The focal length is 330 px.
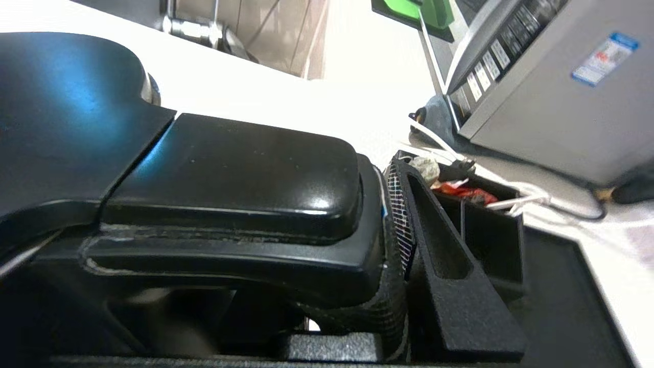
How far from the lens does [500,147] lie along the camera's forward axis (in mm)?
571

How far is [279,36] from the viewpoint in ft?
5.06

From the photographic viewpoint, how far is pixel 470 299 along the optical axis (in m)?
0.07

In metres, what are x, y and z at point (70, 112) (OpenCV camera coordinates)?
(-0.052, -0.015, 0.066)

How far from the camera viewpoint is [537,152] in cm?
57.4

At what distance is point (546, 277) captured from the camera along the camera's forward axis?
1.488 feet

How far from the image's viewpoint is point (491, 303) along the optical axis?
0.233 ft

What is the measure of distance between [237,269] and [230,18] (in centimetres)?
159.2

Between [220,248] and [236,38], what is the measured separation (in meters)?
1.69

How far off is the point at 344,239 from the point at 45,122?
6.2 centimetres

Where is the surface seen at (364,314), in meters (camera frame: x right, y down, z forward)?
(0.007, 0.026, 0.067)

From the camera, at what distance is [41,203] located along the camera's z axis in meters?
0.05

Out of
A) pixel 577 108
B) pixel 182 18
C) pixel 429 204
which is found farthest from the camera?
pixel 182 18

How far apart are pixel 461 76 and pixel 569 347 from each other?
1.414 ft

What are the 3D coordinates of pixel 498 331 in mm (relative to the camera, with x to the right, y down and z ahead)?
(33, 29, 66)

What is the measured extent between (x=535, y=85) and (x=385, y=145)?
0.748 ft

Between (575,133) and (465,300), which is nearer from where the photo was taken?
(465,300)

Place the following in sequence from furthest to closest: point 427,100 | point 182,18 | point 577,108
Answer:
point 182,18 > point 427,100 > point 577,108

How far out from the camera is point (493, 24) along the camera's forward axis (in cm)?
51.1

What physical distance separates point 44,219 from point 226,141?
0.03m

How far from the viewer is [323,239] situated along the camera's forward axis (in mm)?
61

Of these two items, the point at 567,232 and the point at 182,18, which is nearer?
the point at 567,232

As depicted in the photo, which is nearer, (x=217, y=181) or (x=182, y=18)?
(x=217, y=181)
